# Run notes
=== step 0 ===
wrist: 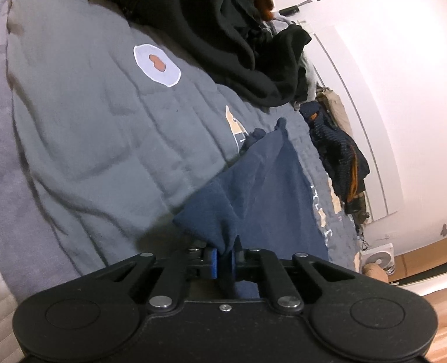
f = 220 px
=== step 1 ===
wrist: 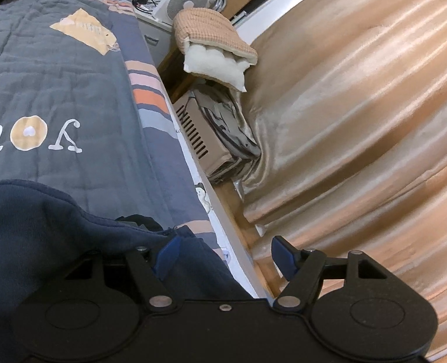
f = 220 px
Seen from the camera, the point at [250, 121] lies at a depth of 1.04 m.
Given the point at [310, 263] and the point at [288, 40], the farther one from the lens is the point at [288, 40].
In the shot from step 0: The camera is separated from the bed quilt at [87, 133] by 0.14 m.
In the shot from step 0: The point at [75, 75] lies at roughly 0.13 m from the camera.
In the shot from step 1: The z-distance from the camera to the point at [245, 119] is 1.06 m.
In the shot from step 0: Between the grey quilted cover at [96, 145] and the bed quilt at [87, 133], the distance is 0.01 m.
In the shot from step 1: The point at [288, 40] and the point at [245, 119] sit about 0.48 m from each other.
